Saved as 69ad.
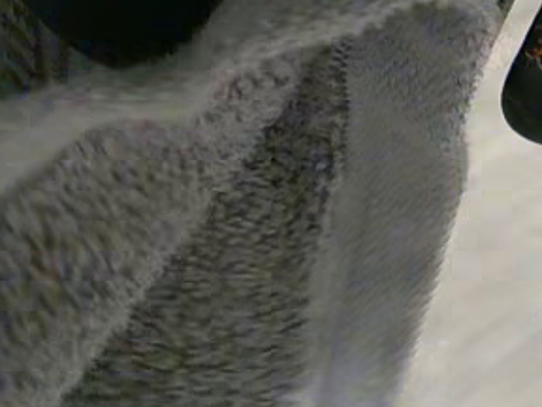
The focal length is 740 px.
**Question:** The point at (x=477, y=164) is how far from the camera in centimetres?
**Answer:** 55.7 cm

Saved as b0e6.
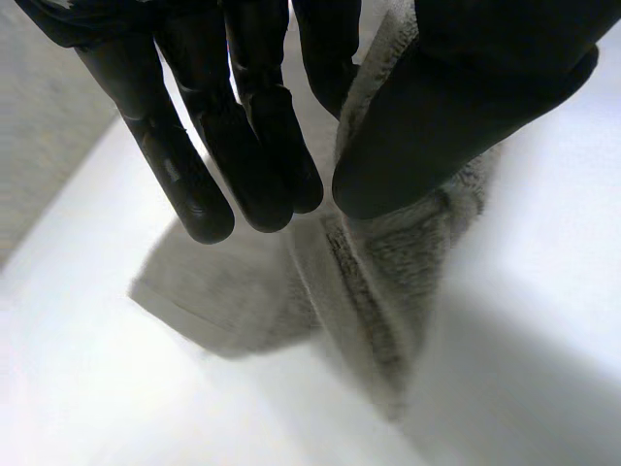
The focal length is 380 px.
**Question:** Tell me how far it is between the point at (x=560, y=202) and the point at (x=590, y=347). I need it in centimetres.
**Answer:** 9.2 cm

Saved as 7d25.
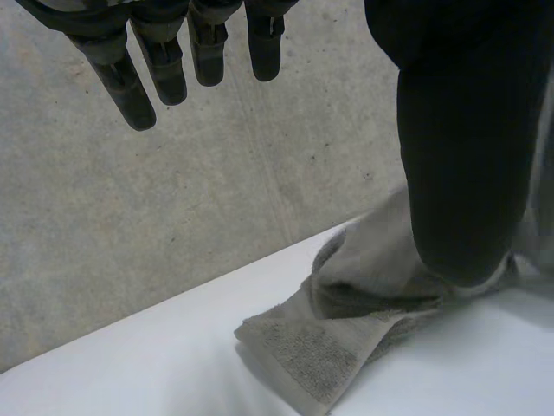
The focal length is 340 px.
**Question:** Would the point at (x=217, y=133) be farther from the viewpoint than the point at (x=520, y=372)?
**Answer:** Yes

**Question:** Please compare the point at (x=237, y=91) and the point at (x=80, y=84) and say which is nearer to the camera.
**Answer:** The point at (x=80, y=84)

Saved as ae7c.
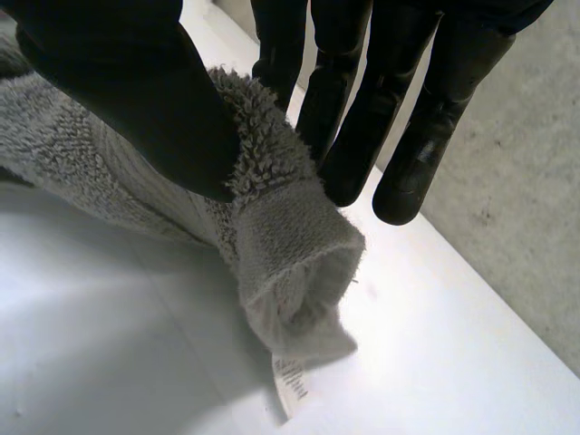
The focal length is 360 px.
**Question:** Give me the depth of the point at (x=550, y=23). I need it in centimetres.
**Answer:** 51.1 cm

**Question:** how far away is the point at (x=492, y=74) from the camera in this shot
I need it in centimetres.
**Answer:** 55.8 cm

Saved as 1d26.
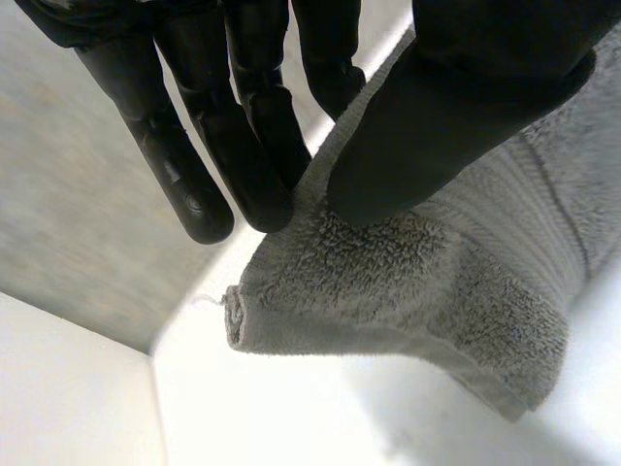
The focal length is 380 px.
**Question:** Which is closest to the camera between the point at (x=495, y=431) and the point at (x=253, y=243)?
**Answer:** The point at (x=495, y=431)

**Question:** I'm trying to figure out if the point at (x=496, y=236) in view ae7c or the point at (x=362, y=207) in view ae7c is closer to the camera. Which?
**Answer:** The point at (x=362, y=207) in view ae7c

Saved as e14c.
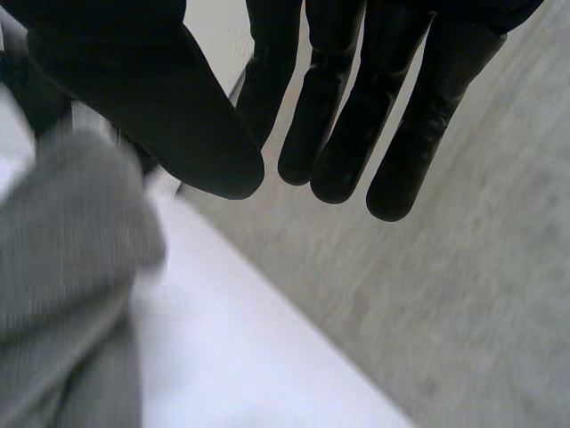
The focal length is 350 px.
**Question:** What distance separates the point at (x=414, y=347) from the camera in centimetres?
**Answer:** 63.2 cm

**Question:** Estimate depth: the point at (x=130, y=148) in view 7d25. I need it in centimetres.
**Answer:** 56.3 cm

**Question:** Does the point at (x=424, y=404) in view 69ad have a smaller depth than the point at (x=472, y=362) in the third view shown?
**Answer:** No

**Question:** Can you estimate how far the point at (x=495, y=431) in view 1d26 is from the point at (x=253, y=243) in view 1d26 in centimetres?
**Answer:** 53.4 cm

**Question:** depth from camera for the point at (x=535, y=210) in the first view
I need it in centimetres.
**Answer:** 54.5 cm

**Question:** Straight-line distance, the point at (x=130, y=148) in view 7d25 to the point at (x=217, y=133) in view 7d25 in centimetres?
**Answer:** 14.9 cm

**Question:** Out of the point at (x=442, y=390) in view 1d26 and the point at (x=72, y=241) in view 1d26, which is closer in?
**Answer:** The point at (x=442, y=390) in view 1d26

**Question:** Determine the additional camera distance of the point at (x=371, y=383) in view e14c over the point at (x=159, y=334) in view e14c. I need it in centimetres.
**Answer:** 17.9 cm

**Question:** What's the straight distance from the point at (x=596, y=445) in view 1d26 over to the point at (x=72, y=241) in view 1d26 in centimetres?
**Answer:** 75.6 cm

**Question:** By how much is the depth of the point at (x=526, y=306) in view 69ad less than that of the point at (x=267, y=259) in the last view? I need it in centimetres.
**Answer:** 29.5 cm

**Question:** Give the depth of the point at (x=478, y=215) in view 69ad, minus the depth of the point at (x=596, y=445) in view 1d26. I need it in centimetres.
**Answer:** 30.6 cm

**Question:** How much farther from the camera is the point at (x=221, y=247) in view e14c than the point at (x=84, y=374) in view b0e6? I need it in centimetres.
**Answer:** 46.0 cm

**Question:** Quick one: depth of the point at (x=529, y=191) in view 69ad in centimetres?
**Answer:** 54.9 cm

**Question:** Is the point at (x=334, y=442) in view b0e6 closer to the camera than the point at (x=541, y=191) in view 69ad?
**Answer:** Yes

